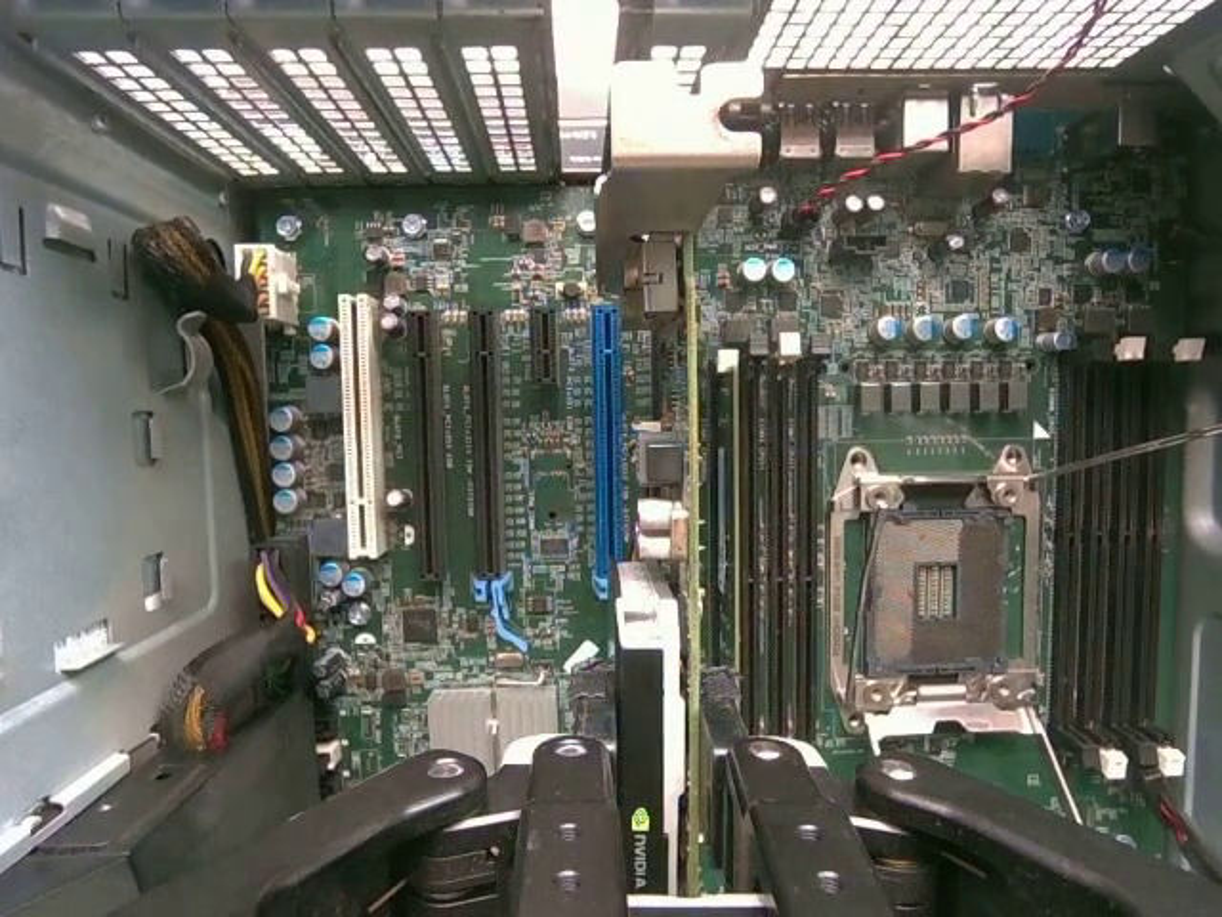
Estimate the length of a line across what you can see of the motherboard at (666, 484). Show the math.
Actual span ≈ 31.7 cm
Edge pixels: (273, 473), (1172, 499)
Apparent span = √((1172 − 273)² + (499 − 473)²) = 899 px
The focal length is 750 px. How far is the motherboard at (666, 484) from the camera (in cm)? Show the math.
Depth = focal length × actual span / apparent span = 750 × 31.7 / 899 = 26.4 cm
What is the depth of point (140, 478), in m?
0.195
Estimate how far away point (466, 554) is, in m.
0.261
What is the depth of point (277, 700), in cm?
22.6
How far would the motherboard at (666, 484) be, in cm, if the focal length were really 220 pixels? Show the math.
Depth = focal length × actual span / apparent span = 220 × 31.7 / 899 = 7.8 cm
